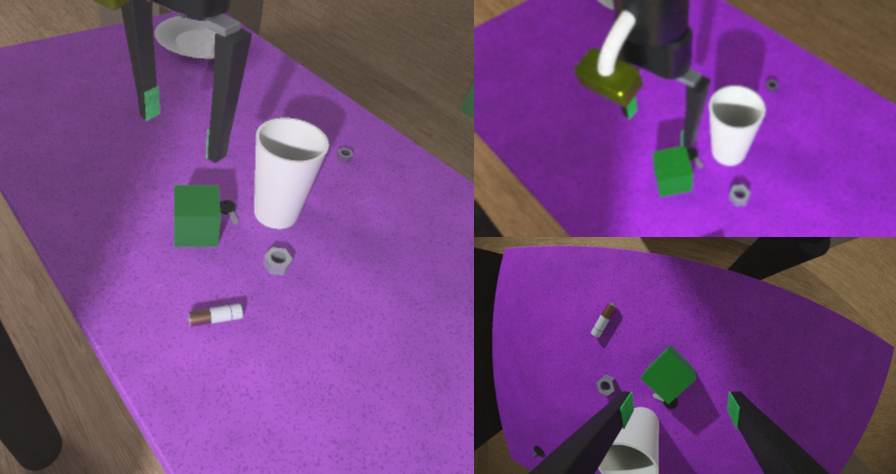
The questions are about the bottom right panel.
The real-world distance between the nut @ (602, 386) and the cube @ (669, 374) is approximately 11.7 centimetres.
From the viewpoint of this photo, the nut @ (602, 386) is 27.3 centimetres away.
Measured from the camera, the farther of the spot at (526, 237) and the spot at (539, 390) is the spot at (526, 237).
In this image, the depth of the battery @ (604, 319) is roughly 24.5 centimetres.
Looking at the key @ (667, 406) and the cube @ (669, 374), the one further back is the key.
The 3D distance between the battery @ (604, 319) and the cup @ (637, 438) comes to 15.9 centimetres.
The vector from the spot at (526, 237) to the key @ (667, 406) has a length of 138.0 centimetres.
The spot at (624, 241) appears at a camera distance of 82.9 centimetres.
